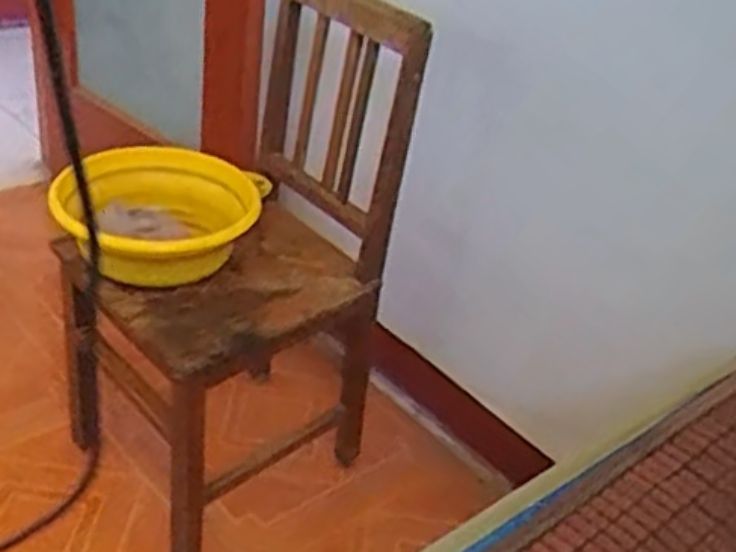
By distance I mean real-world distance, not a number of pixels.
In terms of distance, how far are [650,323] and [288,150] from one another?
0.671 m

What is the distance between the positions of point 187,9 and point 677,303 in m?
1.160

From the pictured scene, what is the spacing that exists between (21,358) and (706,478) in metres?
1.525

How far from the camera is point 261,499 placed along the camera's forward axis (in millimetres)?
1621

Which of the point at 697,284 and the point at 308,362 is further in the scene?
the point at 308,362

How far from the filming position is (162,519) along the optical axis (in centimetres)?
156.3

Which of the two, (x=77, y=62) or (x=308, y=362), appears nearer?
(x=308, y=362)

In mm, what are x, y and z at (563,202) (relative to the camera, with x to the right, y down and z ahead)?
(271, -101, 1284)

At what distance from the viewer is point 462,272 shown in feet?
5.657

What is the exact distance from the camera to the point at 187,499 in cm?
140.0

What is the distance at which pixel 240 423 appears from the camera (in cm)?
173.7

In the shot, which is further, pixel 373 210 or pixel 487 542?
pixel 373 210

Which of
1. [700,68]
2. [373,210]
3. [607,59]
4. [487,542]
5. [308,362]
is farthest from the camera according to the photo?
[308,362]

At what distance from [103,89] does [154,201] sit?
75.1 cm

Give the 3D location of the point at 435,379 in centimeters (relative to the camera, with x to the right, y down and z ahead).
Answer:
(13.1, 20.3, 181.1)

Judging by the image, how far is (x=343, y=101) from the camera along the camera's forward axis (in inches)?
57.09

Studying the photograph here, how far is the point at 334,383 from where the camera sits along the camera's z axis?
5.744 ft

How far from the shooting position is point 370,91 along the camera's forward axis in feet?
4.584

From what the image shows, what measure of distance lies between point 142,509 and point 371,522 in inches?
15.79

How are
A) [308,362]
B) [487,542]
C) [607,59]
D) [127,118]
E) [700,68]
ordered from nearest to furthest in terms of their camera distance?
[700,68] → [487,542] → [607,59] → [308,362] → [127,118]

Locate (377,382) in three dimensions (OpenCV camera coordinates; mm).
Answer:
(20, 218, 1892)

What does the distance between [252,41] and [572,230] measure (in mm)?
769

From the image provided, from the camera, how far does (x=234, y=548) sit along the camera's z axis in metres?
1.547
